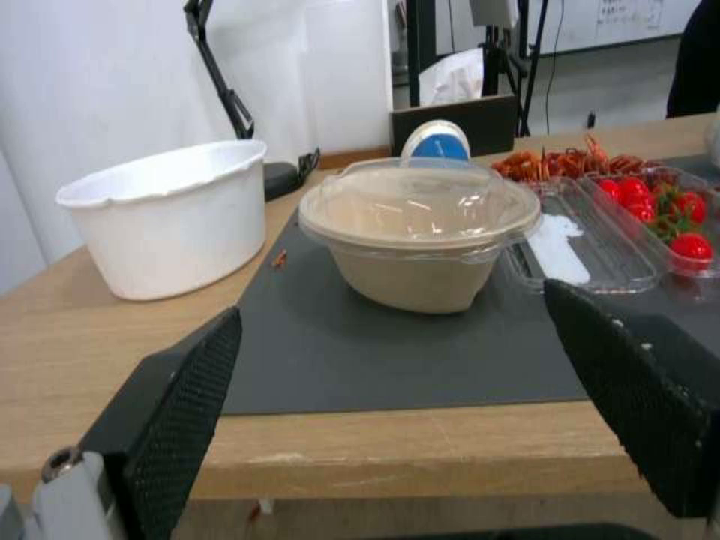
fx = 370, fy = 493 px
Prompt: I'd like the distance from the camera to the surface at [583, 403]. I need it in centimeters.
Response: 20.6 cm

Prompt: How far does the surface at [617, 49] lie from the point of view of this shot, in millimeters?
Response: 2389 mm

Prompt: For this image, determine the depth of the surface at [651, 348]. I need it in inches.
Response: 3.1 in

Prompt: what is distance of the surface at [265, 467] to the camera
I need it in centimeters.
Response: 20.9 cm

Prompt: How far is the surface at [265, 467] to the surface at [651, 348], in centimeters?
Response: 18.9 cm

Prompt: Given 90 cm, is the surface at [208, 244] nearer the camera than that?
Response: yep

